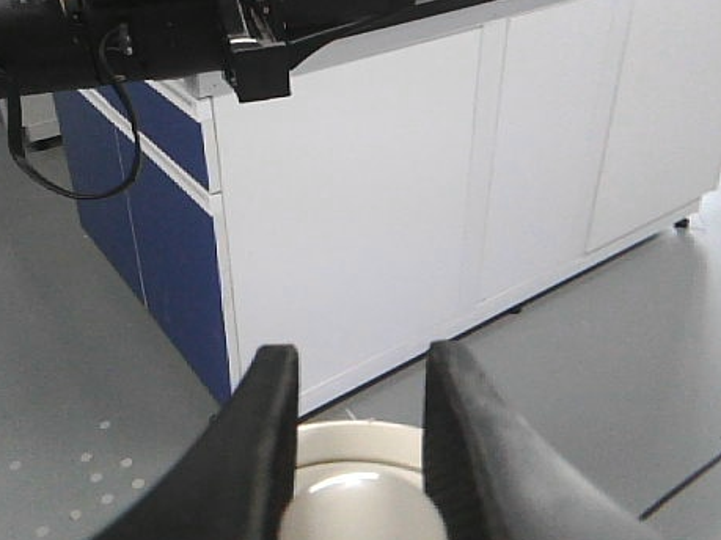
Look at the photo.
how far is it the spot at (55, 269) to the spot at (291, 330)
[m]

0.83 m

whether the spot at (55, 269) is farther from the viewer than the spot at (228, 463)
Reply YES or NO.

YES

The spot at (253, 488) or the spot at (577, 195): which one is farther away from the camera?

the spot at (577, 195)

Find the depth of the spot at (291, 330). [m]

1.30 m

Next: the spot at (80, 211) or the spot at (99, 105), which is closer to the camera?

the spot at (99, 105)

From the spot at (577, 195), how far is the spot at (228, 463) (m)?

1.60 m

